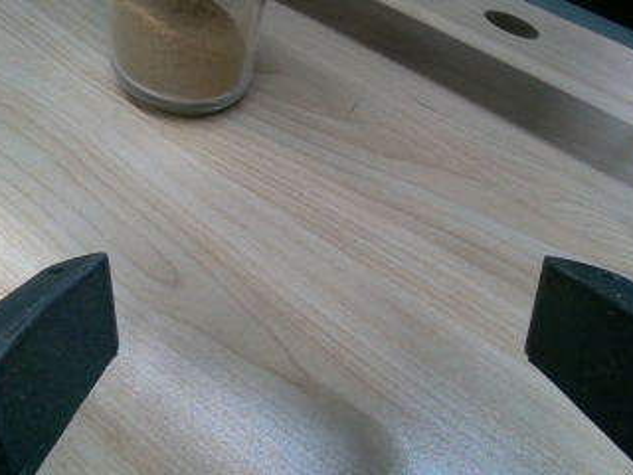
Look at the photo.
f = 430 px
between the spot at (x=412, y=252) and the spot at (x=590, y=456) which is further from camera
I think the spot at (x=412, y=252).
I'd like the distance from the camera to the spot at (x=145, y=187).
The spot at (x=145, y=187) sits about 9.1 cm away.
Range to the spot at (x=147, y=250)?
Roughly 8.1 cm.
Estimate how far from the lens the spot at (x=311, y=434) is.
I'd say 6.9 cm.
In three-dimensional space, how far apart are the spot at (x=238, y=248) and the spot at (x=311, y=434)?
3.8 cm
